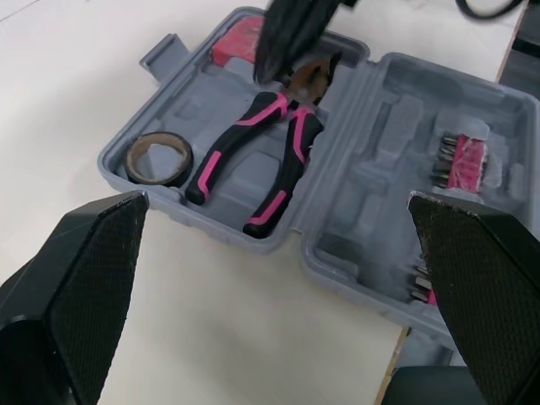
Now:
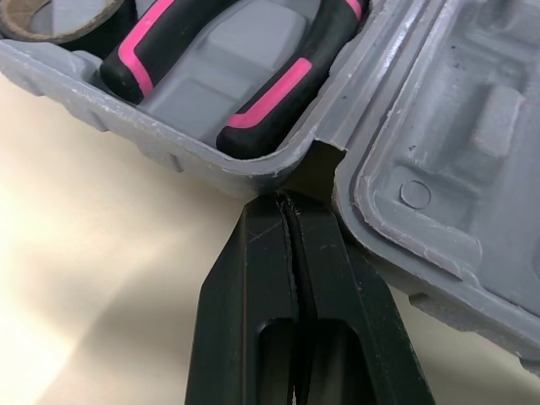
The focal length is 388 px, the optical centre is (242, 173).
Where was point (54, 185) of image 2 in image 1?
[81, 160]
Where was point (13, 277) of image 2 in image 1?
[62, 193]
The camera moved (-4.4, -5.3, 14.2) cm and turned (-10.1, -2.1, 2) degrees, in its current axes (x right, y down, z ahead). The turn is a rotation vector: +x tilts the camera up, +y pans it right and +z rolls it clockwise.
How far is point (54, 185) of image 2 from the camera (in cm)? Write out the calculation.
Match in image 1: (81, 160)
Lens distortion: small
With the camera's turn undone = (81, 160) rotated by (10.1, 2.1, -2) degrees = (93, 97)
Shift in y = 97 - 185 = -88 px
Pixels from centre = 97 - 173 = -76 px
Depth = (focal length · move down - pixels from centre · move ahead) / shift = (388 · (-5.3) - (-76) · 14.2) / (-88) = (-2056.4 - (-1079.2)) / (-88) = -977.2 / (-88) = 11.1 cm
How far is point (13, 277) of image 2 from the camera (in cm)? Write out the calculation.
Match in image 1: (62, 193)
Lens distortion: small
With the camera's turn undone = (62, 193) rotated by (10.1, 2.1, -2) degrees = (78, 131)
Shift in y = 131 - 277 = -146 px
Pixels from centre = 131 - 173 = -42 px
Depth = (focal length · move down - pixels from centre · move ahead) / shift = (388 · (-5.3) - (-42) · 14.2) / (-146) = (-2056.4 - (-596.4)) / (-146) = -1460 / (-146) = 10.0 cm
